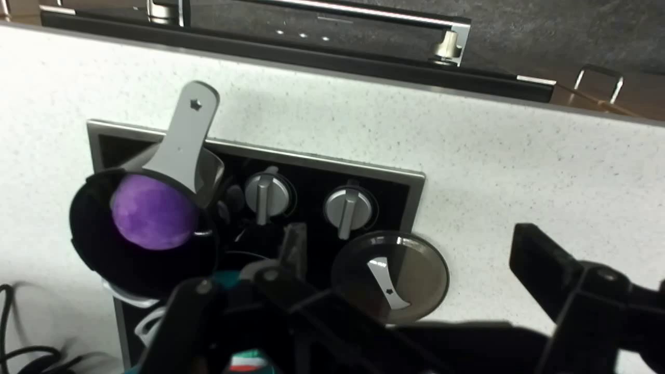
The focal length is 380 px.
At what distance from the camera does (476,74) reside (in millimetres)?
416

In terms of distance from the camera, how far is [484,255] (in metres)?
0.36

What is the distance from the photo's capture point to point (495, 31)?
3.416 ft

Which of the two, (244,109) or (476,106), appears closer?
(476,106)

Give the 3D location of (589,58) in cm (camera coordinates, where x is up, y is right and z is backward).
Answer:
(35.3, 69.9, -104.4)

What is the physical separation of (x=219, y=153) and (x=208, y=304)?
0.808 ft

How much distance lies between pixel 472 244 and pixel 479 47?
0.88m

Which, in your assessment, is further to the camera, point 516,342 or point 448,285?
point 448,285

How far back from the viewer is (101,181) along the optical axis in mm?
287

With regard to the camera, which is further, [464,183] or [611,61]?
[611,61]

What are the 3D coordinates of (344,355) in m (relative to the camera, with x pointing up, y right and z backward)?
(-0.035, 0.002, -0.081)

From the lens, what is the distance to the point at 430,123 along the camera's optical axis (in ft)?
1.00

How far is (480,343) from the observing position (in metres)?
0.09

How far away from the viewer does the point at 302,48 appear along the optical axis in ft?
1.40

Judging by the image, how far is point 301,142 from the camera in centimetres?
32.7

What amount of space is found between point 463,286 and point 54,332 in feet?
1.60

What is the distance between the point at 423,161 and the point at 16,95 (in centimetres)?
35.6
